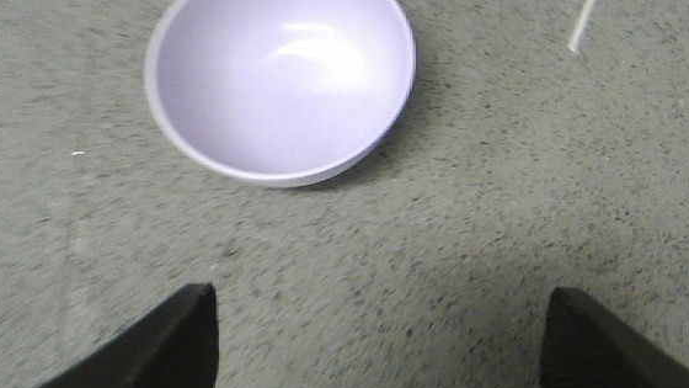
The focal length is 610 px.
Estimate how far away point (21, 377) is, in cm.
30.6
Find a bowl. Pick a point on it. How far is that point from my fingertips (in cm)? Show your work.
Where the fingertips would meet: pixel (389, 330), depth ≈ 12.0 cm
Bowl: pixel (281, 62), depth ≈ 36.0 cm
Forward = object depth - fingertip depth = 36.0 - 12.0 = 24.0 cm
Right of the fingertips ≈ -6.4 cm
Down from the fingertips ≈ -9.8 cm
Distance = √(forward² + right² + down²) = √(24.0² + (-6.4)² + (-9.8)²) = 26.7 cm
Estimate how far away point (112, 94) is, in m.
0.368
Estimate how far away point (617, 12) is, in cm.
39.1
